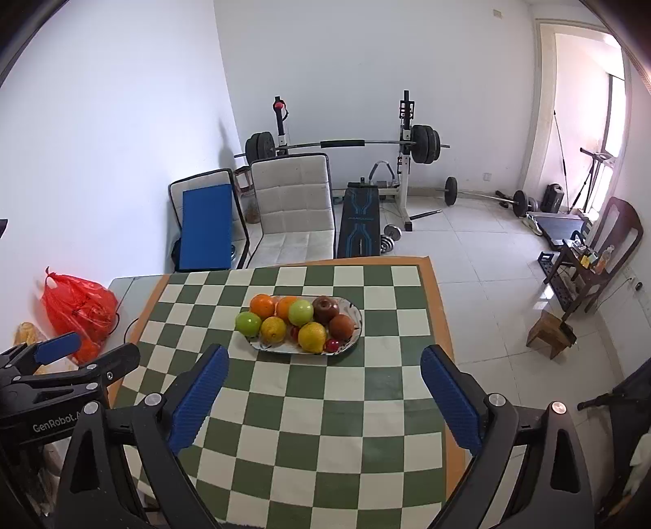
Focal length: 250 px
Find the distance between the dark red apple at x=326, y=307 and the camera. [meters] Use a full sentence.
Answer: The range from the camera to the dark red apple at x=326, y=307 is 0.555 m.
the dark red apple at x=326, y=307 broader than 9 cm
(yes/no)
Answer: no
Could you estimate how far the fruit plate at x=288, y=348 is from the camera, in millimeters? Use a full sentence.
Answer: The camera sees the fruit plate at x=288, y=348 at a depth of 548 mm.
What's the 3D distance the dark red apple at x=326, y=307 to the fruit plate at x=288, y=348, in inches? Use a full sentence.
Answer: Measured point to point, the dark red apple at x=326, y=307 and the fruit plate at x=288, y=348 are 5.0 in apart.
